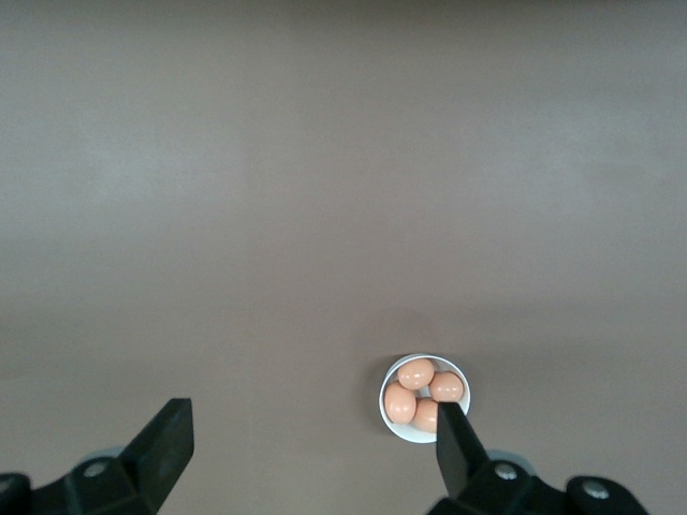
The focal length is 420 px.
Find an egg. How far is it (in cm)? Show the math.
Pixel: (399, 399)
Edge pixels: (400, 384), (400, 423)
Size in pixels = 423 − 384 = 39 px
Physical size ≈ 4.8 cm
Distance from the camera = focal length × physical size / size in pixels = 420 × 4.8 / 39 = 51.7 cm
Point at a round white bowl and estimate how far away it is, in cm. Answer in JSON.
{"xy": [406, 431], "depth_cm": 53.7}
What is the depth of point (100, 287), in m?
0.551
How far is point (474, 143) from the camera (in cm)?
54.5
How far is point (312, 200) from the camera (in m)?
0.547
